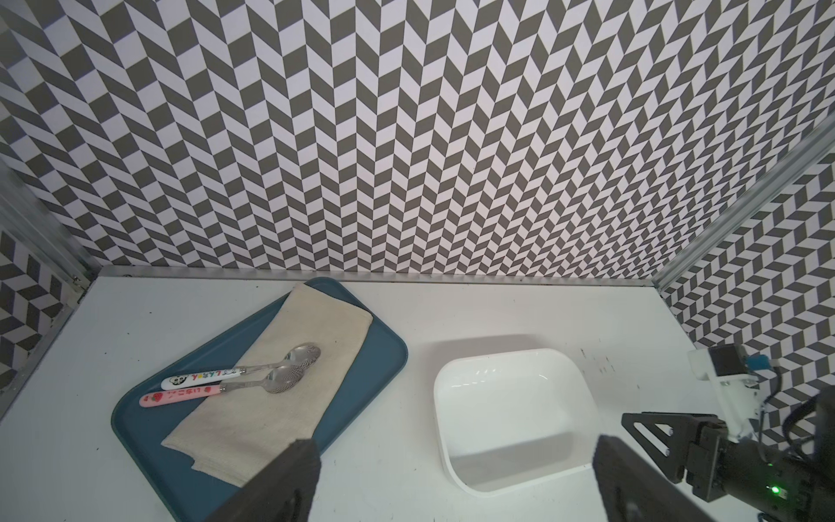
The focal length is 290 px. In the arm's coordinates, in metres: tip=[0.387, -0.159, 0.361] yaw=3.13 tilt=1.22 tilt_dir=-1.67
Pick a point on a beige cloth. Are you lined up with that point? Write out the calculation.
Beige cloth: pixel (316, 325)
Going straight down, the gripper lands at: (361, 520)
Gap right in the picture ≈ -0.106 m
Gap up in the picture ≈ 0.219 m
Picture right, in the arm's axes = (cos(yaw), sin(yaw)) = (cos(3.13), sin(3.13)) = (-1.000, 0.012)
Picture up, in the arm's axes = (-sin(yaw), cos(yaw)) = (-0.012, -1.000)
Move = gap right × picture right + gap up × picture up = -0.106 × (-1.000, 0.012) + 0.219 × (-0.012, -1.000) = (0.103, -0.220) m
New position = tip + move = (0.387, -0.159) + (0.103, -0.220) = (0.490, -0.379) m
Distance to move = √(0.103² + (-0.220)²) = 0.243 m
Lined up (within 0.02 m)? 0.243 ≥ 0.02, so no
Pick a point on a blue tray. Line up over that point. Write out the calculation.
Blue tray: pixel (379, 357)
Going straight down, the gripper lands at: (361, 520)
Gap right in the picture ≈ 0.000 m
Gap up in the picture ≈ 0.196 m
Picture right, in the arm's axes = (cos(yaw), sin(yaw)) = (cos(3.13), sin(3.13)) = (-1.000, 0.012)
Picture up, in the arm's axes = (-sin(yaw), cos(yaw)) = (-0.012, -1.000)
Move = gap right × picture right + gap up × picture up = 0.000 × (-1.000, 0.012) + 0.196 × (-0.012, -1.000) = (-0.002, -0.196) m
New position = tip + move = (0.387, -0.159) + (-0.002, -0.196) = (0.385, -0.355) m
Distance to move = √((-0.002)² + (-0.196)²) = 0.196 m
Lined up before the move (within 0.02 m)? 0.196 ≥ 0.02, so no
